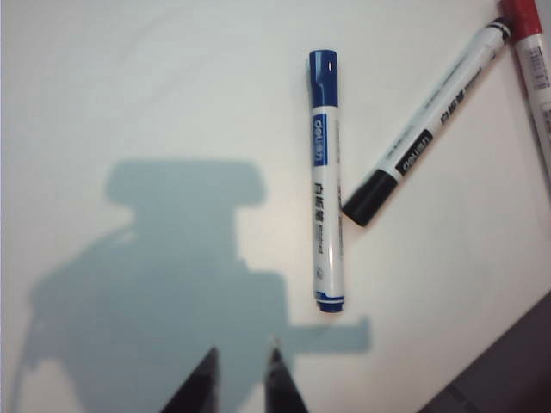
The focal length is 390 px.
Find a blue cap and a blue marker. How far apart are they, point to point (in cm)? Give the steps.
Blue cap: at (322, 59), depth: about 21.7 cm
Blue marker: at (325, 180), depth: about 21.5 cm
Gap across the image: about 6.7 cm
Depth gap = 21.7 - 21.5 = 0.2 cm
Distance = sqrt(gap across the image^2 + depth gap^2) = sqrt(6.7^2 + 0.2^2) = 6.7 cm
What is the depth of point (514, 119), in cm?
23.3
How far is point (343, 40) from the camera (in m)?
0.23
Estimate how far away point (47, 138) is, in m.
0.22
